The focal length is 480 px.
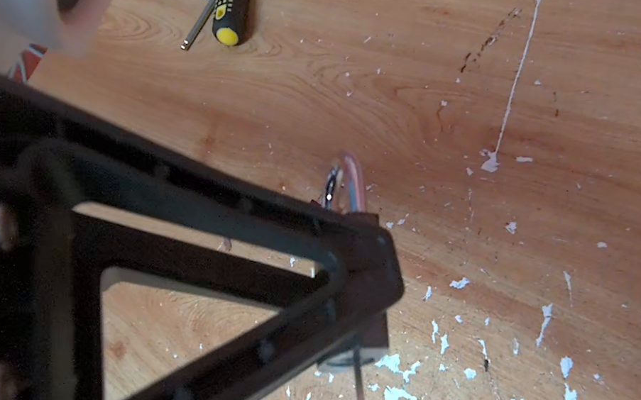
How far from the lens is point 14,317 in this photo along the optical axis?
0.073 metres

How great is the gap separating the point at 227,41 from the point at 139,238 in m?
0.364

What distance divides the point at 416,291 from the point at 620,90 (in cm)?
17.1

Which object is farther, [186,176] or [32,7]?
[32,7]

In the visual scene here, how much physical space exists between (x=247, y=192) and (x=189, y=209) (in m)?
0.011

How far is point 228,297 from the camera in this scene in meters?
0.128

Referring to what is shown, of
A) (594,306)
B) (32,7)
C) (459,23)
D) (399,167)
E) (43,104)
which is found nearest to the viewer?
(43,104)

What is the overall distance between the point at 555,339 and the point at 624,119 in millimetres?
131

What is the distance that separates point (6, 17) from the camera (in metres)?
0.125

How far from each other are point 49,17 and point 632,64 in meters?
0.302

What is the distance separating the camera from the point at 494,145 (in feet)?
0.997

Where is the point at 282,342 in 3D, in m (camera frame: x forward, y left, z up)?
(0.084, 0.006, -0.024)

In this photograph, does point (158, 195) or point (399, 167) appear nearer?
point (158, 195)

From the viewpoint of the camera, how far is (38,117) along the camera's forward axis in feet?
0.265

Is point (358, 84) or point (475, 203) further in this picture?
point (358, 84)

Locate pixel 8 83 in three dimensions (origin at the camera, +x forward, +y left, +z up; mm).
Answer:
(79, 46, 16)

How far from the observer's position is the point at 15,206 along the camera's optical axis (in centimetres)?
7.6

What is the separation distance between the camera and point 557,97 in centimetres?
29.6

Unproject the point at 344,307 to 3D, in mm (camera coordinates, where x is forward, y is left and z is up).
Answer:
(90, -5, -20)

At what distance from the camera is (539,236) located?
26.8 centimetres

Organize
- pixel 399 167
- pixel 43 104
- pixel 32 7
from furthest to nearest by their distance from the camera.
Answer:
pixel 399 167 > pixel 32 7 > pixel 43 104

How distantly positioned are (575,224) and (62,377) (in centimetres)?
26.3

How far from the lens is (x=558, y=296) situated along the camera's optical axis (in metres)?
0.250
